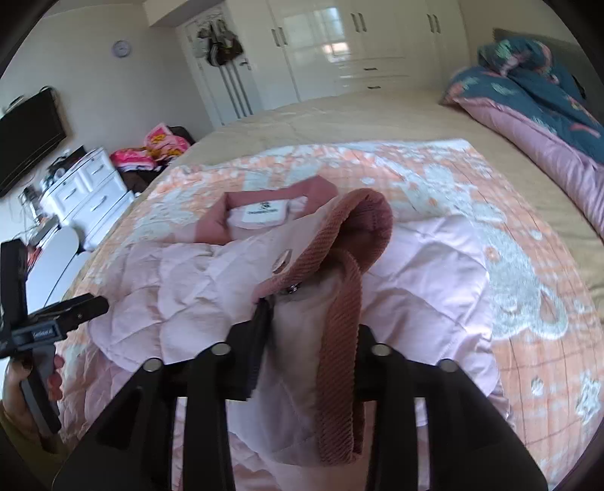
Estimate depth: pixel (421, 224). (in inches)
Close to 8.4 inches.
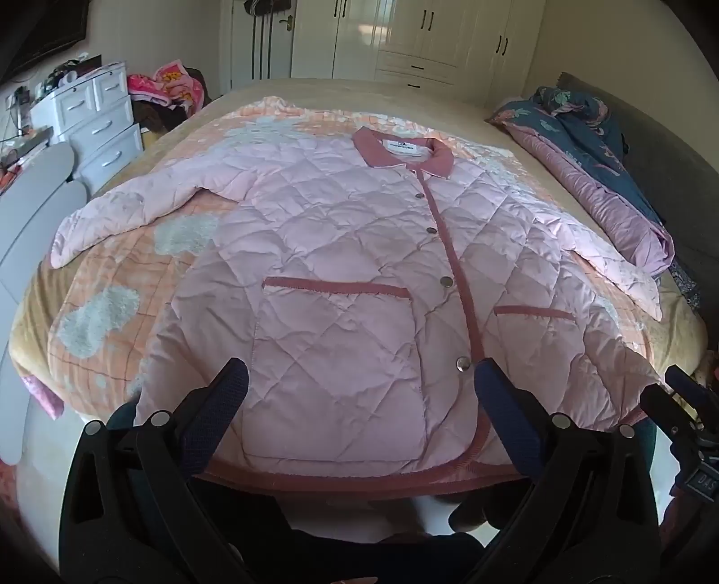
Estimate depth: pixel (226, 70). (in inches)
Close to 88.7 inches.
